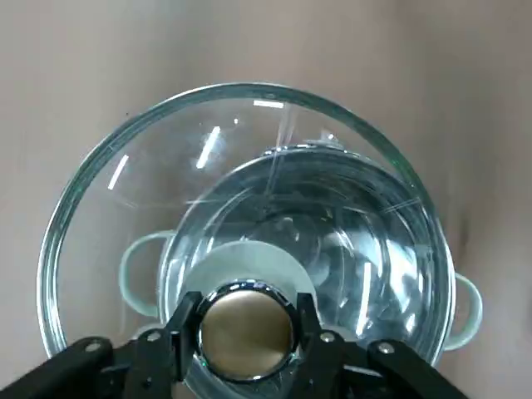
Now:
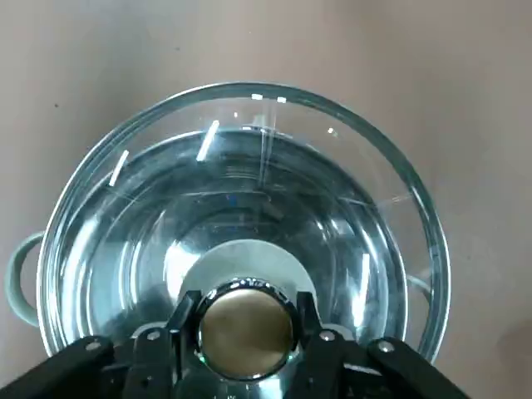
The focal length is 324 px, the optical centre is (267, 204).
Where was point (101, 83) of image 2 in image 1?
[166, 92]
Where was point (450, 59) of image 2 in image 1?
[489, 65]
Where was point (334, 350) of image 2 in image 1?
on the gripper
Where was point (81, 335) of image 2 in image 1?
hidden
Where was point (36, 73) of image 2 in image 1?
[108, 84]
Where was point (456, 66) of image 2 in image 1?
[495, 72]
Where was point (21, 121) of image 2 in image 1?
[95, 128]
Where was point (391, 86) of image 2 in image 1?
[432, 92]
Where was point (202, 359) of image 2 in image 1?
moved
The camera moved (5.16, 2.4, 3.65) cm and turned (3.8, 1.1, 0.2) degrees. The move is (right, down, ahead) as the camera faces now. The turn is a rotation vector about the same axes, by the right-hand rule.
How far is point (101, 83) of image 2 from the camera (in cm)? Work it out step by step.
In image 1: (166, 92)
Lens distortion: small
With the camera's turn undone = (166, 92) rotated by (-3.8, -1.1, -0.2) degrees = (161, 115)
Disparity in x = 161 − 101 = 60 px
Pixels from centre = 161 − 267 = -106 px
Depth = (focal length × move right − pixels from centre × move ahead) ÷ disparity = (324 × 5.16 − (-106) × 3.65) ÷ 60 = (1671.84 − (-386.9)) ÷ 60 = 2058.74 ÷ 60 = 34.3 cm
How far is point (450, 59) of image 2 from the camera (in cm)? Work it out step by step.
In image 1: (489, 65)
Lens distortion: small
With the camera's turn undone = (489, 65) rotated by (-3.8, -1.1, -0.2) degrees = (474, 91)
Disparity in y = 91 − 59 = 32 px
Pixels from centre = 91 − 204 = -113 px
Depth = (focal length × move down − pixels from centre × move ahead) ÷ disparity = (324 × 2.4 − (-113) × 3.65) ÷ 32 = (777.6 − (-412.45)) ÷ 32 = 1190.05 ÷ 32 = 37.2 cm
